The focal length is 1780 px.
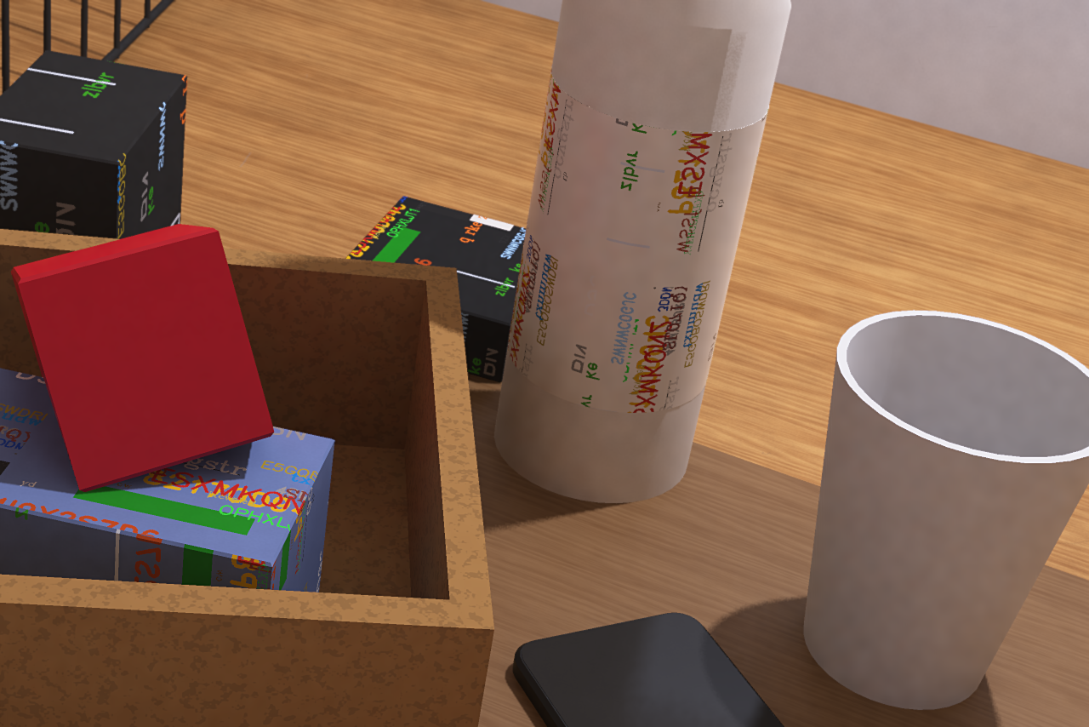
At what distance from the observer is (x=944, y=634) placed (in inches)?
22.12

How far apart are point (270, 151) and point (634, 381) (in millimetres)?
318

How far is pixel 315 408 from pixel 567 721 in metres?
0.169

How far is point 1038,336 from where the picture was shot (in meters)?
0.829

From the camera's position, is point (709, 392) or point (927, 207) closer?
point (709, 392)

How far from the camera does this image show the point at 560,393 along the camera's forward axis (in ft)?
2.099

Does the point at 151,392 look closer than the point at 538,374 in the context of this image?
Yes

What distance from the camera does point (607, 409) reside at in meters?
0.637

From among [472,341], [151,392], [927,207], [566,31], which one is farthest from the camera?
[927,207]

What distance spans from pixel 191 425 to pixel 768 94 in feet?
0.741

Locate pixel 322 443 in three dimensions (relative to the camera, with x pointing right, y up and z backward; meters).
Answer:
(-0.067, -0.024, -0.543)

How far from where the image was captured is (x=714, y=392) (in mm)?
742

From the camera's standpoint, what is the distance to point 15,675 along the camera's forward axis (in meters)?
0.463

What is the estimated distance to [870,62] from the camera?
1.036m

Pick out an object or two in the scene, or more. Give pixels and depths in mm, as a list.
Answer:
- block [143, 352]: 505 mm

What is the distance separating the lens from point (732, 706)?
1.835ft

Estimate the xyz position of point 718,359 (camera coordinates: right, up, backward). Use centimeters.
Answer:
(7.5, 0.2, -76.6)

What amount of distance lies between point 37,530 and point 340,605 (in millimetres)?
94
